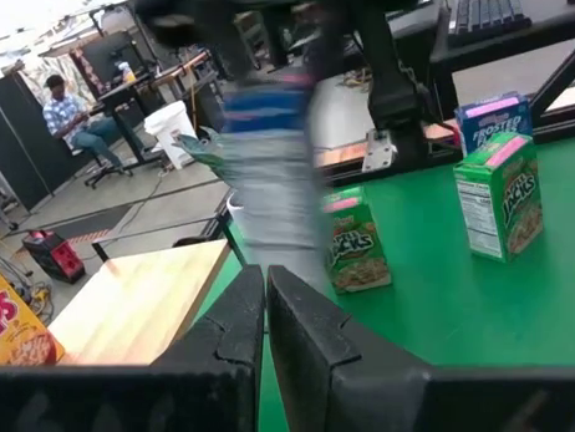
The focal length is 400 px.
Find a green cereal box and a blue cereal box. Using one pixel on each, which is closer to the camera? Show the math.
Green cereal box: at (495, 174), depth: about 39.6 cm
Blue cereal box: at (495, 115), depth: about 49.5 cm
Depths: 39.6 < 49.5
Answer: green cereal box
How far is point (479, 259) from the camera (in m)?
0.463
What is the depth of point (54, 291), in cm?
316.1
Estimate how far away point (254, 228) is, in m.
0.243
